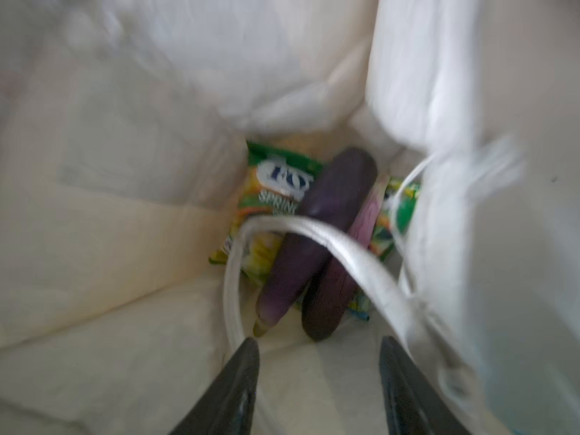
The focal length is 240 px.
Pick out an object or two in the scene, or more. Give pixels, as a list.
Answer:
- eggplants (310, 245)

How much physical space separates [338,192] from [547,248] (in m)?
0.217

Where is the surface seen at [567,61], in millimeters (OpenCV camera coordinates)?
(307, -162, 229)

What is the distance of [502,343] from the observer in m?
0.217

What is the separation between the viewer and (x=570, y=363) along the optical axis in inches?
7.55

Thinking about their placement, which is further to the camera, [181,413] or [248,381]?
[181,413]

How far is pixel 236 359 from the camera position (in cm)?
8.1

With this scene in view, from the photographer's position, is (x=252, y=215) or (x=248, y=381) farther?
(x=252, y=215)

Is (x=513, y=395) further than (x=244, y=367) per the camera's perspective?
Yes

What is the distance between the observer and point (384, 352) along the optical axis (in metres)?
0.089

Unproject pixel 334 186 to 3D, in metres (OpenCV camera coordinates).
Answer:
(0.040, -0.026, 0.212)

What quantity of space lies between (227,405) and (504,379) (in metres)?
0.280

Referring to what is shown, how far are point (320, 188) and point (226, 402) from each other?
168 millimetres

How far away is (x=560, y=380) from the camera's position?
193 millimetres

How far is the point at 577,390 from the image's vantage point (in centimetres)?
18.7

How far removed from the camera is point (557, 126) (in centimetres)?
22.4

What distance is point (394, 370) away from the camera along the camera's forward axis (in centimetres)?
7.8

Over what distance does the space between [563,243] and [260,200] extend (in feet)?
0.981
